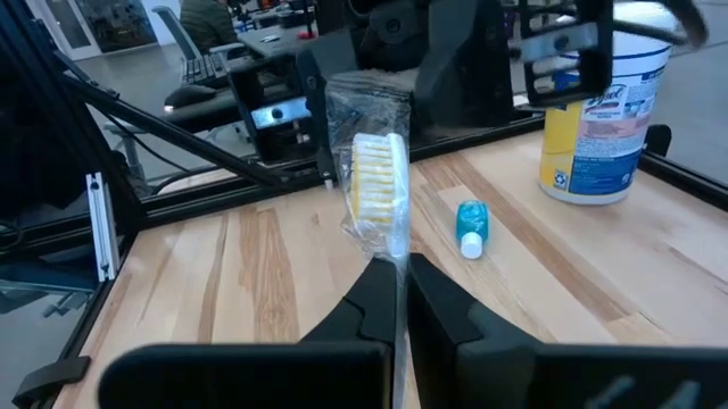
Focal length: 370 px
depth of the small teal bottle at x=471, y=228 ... 43.1 cm
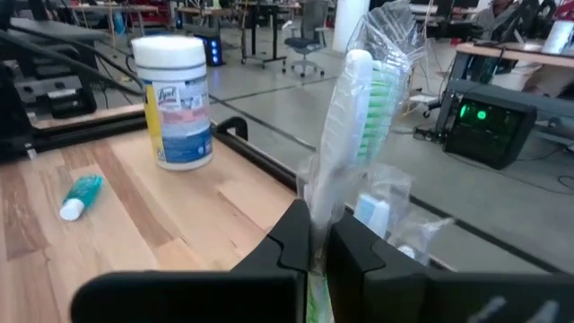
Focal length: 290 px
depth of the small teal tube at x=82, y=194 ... 42.3 cm
